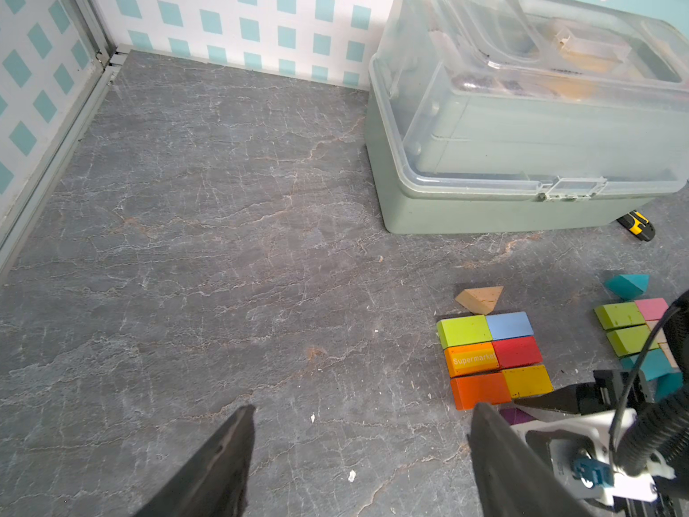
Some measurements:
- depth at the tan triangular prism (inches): 14.5
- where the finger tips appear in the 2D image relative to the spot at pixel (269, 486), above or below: above
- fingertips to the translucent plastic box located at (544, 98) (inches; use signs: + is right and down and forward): (+6.6, -3.4, +9.4)
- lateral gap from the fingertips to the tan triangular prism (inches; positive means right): +5.8
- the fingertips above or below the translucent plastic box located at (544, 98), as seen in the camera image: below
